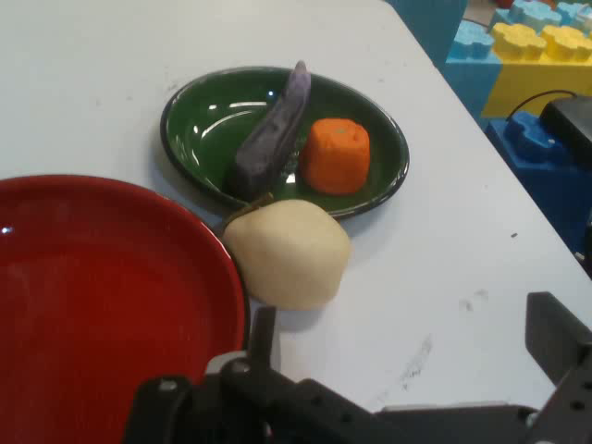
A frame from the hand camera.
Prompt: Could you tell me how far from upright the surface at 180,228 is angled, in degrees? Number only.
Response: 36

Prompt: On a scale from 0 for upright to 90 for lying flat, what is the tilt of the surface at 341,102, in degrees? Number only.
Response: 40

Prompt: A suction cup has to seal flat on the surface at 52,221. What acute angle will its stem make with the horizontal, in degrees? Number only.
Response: 62

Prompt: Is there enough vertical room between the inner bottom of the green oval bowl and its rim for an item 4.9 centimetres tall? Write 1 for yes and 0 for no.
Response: 0

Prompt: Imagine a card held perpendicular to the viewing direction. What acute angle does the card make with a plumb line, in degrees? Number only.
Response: 44

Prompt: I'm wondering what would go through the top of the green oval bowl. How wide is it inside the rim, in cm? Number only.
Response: 21.2

